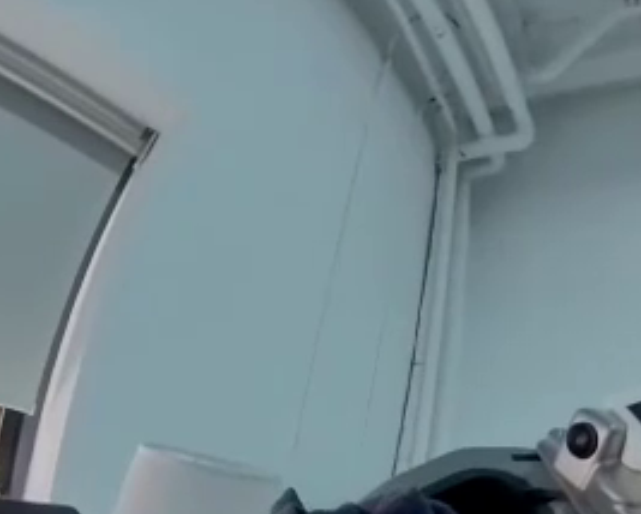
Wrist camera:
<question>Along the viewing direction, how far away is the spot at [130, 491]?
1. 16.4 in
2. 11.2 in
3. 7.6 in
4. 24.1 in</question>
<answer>3</answer>
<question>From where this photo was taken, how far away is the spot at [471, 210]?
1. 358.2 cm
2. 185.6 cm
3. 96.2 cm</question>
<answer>2</answer>
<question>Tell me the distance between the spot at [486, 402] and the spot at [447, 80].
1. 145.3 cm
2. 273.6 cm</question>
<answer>1</answer>
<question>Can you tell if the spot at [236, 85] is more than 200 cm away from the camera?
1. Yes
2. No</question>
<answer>2</answer>
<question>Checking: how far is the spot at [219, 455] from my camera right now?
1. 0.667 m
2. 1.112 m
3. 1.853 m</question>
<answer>1</answer>
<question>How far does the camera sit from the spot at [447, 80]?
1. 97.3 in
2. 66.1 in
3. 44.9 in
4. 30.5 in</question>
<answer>2</answer>
